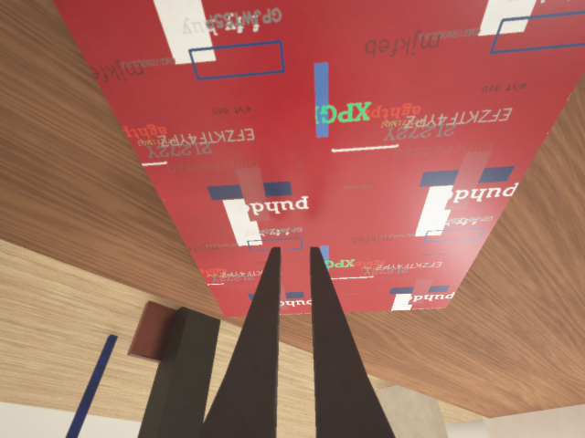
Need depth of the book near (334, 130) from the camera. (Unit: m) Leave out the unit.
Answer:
0.110
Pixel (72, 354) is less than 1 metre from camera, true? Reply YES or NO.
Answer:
NO.
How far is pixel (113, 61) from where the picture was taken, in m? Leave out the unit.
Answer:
0.093
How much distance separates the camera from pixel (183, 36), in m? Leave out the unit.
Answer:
0.088
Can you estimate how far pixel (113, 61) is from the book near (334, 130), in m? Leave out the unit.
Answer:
0.074
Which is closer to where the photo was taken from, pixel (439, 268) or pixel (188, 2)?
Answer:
pixel (188, 2)
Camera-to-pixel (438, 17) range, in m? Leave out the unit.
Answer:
0.085
